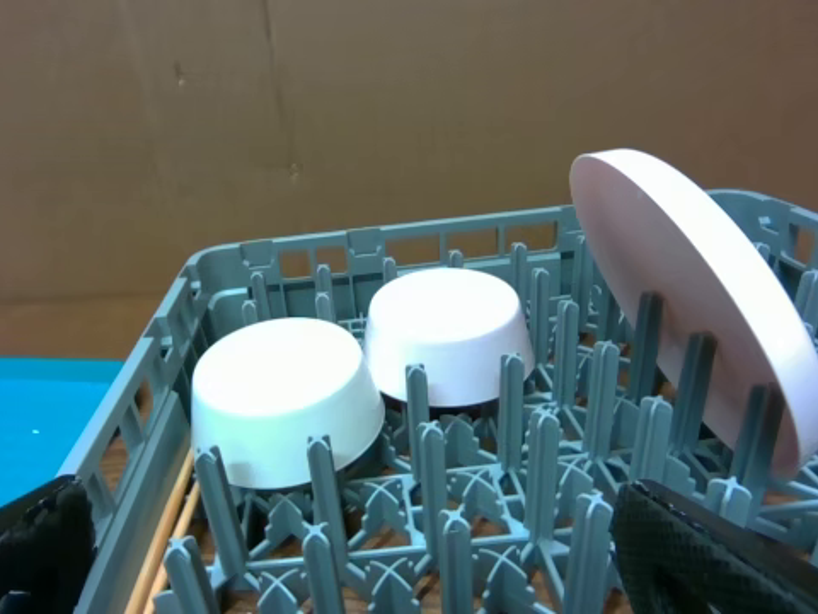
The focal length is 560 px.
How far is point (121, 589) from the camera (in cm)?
26.3
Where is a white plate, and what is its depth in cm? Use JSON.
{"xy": [677, 253], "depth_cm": 23.4}
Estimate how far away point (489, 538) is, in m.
0.289
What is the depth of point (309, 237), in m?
0.482
